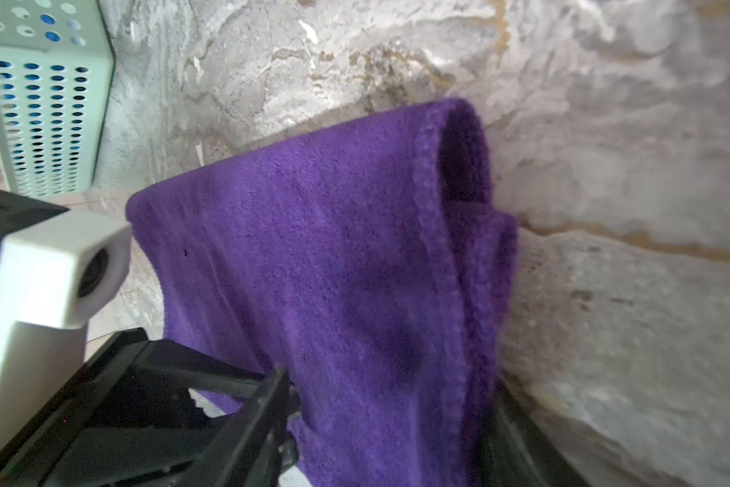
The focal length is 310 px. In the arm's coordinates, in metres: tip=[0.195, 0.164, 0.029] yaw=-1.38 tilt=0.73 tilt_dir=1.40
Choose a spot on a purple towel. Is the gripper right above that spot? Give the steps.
Purple towel: pixel (332, 249)
Going straight down, the gripper lands at: (398, 363)
Gap right in the image ≈ -0.029 m
Gap up in the image ≈ 0.031 m
Image right, in the arm's axes = (cos(yaw), sin(yaw)) = (cos(-1.38), sin(-1.38)) = (0.190, -0.982)
Image up, in the arm's axes = (-sin(yaw), cos(yaw)) = (0.982, 0.190)
Move = gap right × image right + gap up × image up = -0.029 × (0.190, -0.982) + 0.031 × (0.982, 0.190) = (0.025, 0.034) m
New position = tip + move = (0.195, 0.164) + (0.025, 0.034) = (0.220, 0.198) m
Length of the move = √(0.025² + 0.034²) = 0.042 m
Lined up (within 0.02 m)? 0.042 ≥ 0.02, so no
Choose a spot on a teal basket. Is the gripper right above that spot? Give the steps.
Teal basket: pixel (39, 46)
Going straight down, the gripper lands at: (398, 363)
Gap right in the image ≈ -0.321 m
Gap up in the image ≈ 0.132 m
Image right, in the arm's axes = (cos(yaw), sin(yaw)) = (cos(-1.38), sin(-1.38)) = (0.190, -0.982)
Image up, in the arm's axes = (-sin(yaw), cos(yaw)) = (0.982, 0.190)
Move = gap right × image right + gap up × image up = -0.321 × (0.190, -0.982) + 0.132 × (0.982, 0.190) = (0.069, 0.340) m
New position = tip + move = (0.195, 0.164) + (0.069, 0.340) = (0.264, 0.504) m
Length of the move = √(0.069² + 0.340²) = 0.347 m
Lined up (within 0.02 m)? 0.347 ≥ 0.02, so no
